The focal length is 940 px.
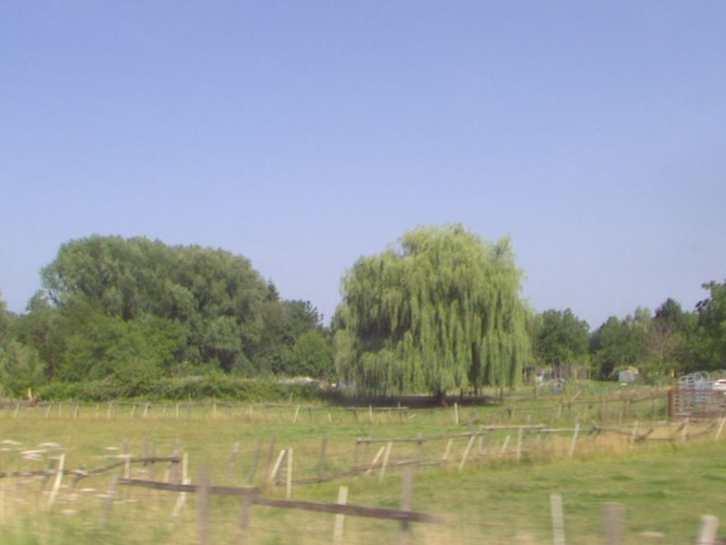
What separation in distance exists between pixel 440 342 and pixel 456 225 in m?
11.2

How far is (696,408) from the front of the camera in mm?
49856

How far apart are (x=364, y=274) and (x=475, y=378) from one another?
1155 cm

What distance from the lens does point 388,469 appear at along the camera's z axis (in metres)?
25.6

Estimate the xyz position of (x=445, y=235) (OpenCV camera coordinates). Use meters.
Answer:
(6.07, -2.51, 69.30)

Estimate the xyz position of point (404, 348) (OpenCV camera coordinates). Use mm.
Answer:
(3023, 5297, 67016)

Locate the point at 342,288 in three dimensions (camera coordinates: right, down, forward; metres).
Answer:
(-1.61, 1.31, 72.06)

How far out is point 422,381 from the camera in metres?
67.1

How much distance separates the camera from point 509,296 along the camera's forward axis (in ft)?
222

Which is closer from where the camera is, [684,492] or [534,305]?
[684,492]

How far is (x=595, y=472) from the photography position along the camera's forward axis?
2842 centimetres

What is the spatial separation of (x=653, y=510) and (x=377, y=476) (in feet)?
30.9

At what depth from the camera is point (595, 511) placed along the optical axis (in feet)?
67.5

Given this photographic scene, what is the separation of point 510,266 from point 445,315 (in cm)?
610

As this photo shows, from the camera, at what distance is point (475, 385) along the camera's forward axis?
68.3 meters

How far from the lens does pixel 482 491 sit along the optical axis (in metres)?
24.1

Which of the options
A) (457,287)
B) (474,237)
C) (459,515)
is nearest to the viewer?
(459,515)

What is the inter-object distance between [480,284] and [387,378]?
9.19m

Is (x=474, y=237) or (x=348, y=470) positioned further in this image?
(x=474, y=237)

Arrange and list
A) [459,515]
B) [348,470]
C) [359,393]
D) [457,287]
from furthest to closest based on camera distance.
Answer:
[359,393] > [457,287] > [348,470] > [459,515]

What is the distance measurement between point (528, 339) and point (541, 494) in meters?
50.6

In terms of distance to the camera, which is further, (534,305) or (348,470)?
(534,305)

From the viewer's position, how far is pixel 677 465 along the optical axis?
3115cm
